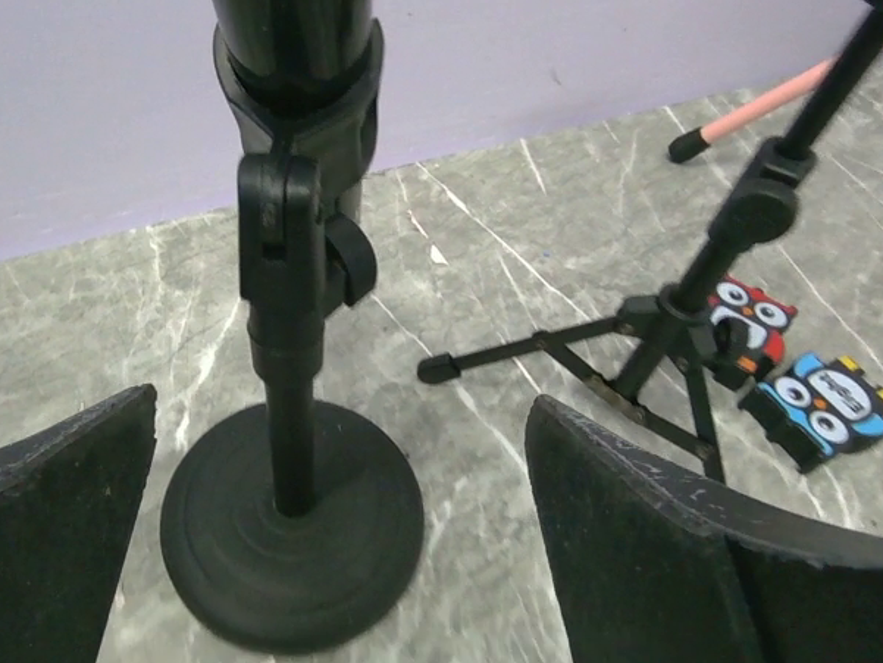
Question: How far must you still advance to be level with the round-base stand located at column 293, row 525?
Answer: 24 millimetres

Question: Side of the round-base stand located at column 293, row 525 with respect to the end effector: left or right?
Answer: left

